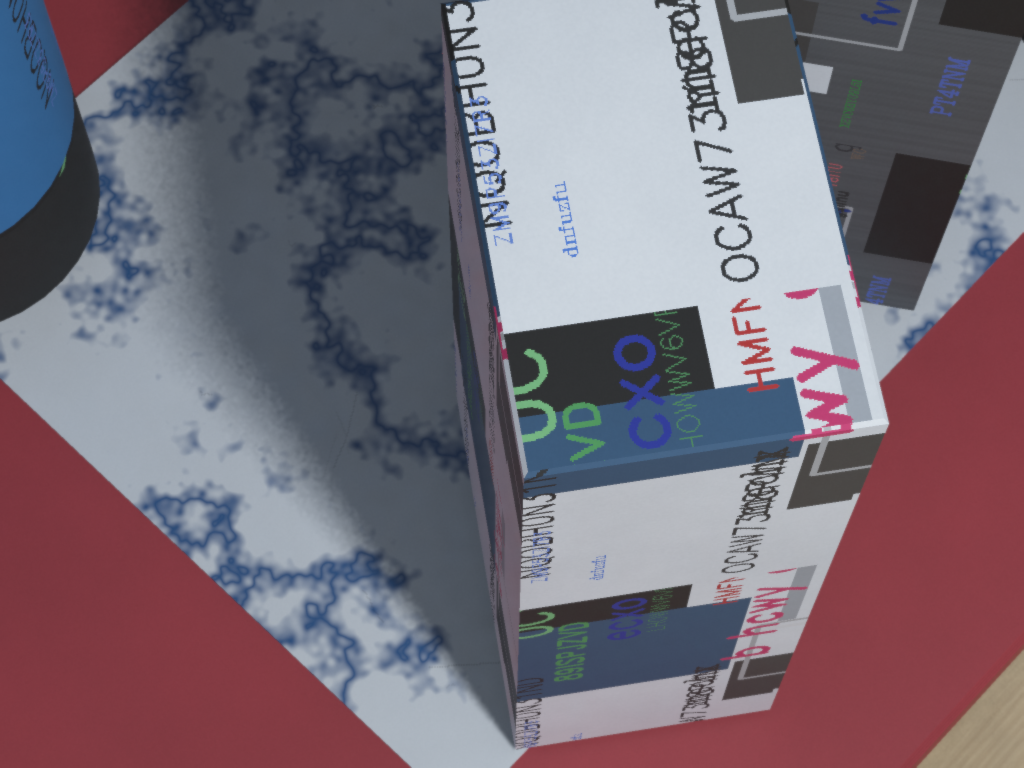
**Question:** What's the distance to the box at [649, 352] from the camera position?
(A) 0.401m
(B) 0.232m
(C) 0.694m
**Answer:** (A)

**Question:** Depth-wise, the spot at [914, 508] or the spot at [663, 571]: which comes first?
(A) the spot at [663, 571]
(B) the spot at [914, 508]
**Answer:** (A)

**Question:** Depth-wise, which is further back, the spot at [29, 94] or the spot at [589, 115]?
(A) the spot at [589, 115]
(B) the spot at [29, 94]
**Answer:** (B)

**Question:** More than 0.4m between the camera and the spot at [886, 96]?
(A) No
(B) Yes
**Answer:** (B)

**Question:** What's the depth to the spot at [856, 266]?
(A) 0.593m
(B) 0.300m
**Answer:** (A)

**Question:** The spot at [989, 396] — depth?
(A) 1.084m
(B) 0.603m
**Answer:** (B)

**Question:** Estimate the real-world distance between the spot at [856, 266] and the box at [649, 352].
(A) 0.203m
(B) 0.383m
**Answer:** (A)

